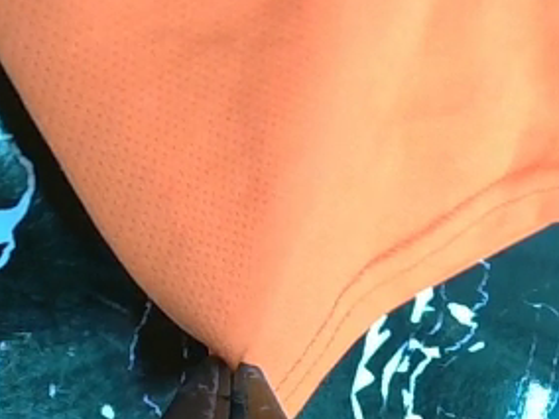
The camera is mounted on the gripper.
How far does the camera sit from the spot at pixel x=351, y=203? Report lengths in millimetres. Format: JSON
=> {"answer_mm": 178}
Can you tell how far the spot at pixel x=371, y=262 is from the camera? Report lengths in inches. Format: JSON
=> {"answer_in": 7.5}
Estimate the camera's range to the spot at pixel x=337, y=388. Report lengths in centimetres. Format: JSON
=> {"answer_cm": 20.6}
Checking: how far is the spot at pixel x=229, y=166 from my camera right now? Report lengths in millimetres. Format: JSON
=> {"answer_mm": 151}
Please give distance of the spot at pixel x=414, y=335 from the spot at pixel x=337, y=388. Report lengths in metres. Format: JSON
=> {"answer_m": 0.028}
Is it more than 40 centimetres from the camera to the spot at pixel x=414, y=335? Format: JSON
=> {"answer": false}
